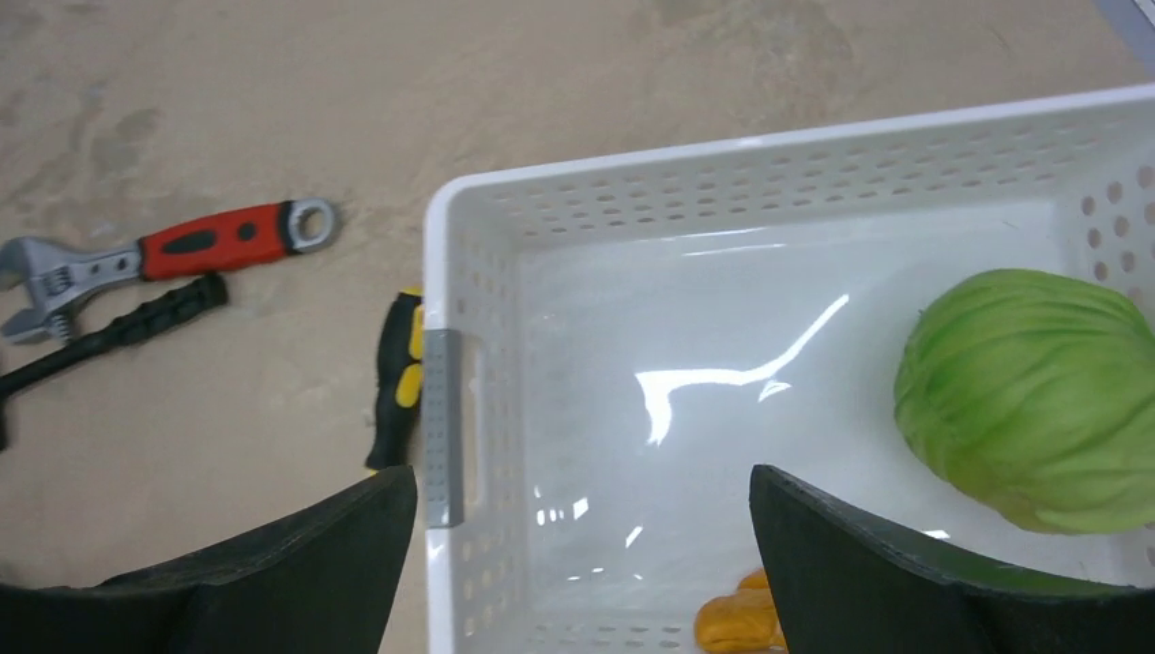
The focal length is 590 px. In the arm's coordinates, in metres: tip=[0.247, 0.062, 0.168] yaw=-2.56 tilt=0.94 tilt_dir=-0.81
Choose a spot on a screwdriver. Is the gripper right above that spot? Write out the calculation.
Screwdriver: at (398, 346)
Where the gripper would land: (655, 460)
Error right in the picture ≈ -0.129 m
Error up in the picture ≈ 0.059 m
Picture right, in the arm's axes = (cos(yaw), sin(yaw)) = (cos(-2.56), sin(-2.56)) = (-0.836, -0.549)
Picture up, in the arm's axes = (-sin(yaw), cos(yaw)) = (0.549, -0.836)
Move = error right × picture right + error up × picture up = -0.129 × (-0.836, -0.549) + 0.059 × (0.549, -0.836) = (0.140, 0.021) m
Target = tip + move = (0.247, 0.062) + (0.140, 0.021) = (0.387, 0.083) m
Distance to move = √(0.140² + 0.021²) = 0.142 m
Lined up (within 0.02 m)? 0.142 ≥ 0.02, so no
